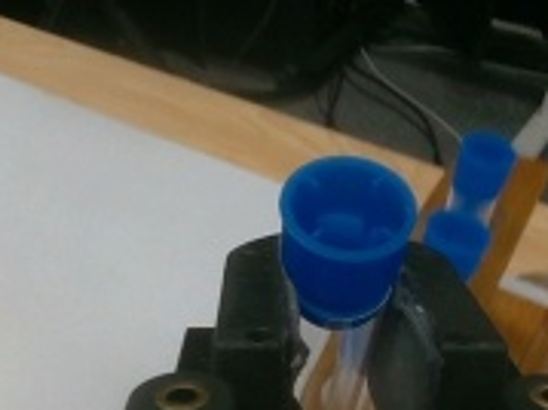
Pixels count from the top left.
Prompt: Tell me the distance between the camera and point (130,206). Give it in centimetres.
Response: 37.1

Prompt: What's the distance from my viewpoint to point (326,319)? Give it in centimetres.
Response: 8.0

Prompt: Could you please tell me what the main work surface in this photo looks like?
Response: It looks like a light wooden tabletop largely covered by a smooth white surface.

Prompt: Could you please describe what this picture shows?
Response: A black gripper holds a clear tube with a blue cap, with more blue caps near a brown wooden piece on the right and dark cables in the background.

Prompt: Depth ordering question: the blue-capped tube seen at (347,252) in front of point (29,99) relative to the camera?
Response: yes

Prompt: what depth is point (479,50) at
Give it in centimetres.
Response: 159.9

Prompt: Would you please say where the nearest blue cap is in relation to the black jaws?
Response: The nearest blue cap is between the two black jaws.

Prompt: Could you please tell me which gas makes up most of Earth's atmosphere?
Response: Nitrogen

